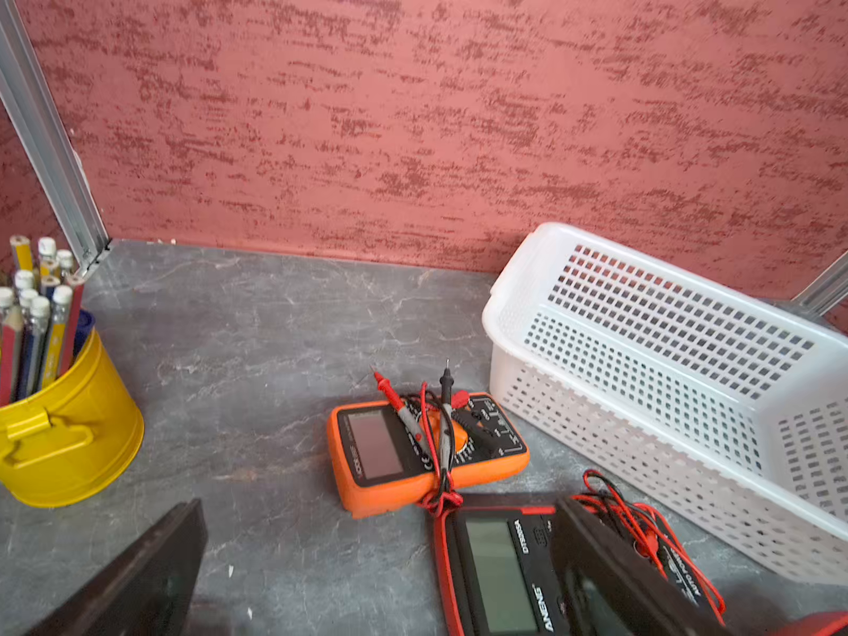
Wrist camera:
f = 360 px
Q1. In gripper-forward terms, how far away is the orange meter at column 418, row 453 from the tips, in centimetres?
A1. Approx. 14.4 centimetres

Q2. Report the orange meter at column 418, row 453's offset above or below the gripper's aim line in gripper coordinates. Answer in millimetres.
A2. 131 millimetres down

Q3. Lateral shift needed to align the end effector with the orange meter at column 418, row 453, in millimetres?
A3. 36 millimetres right

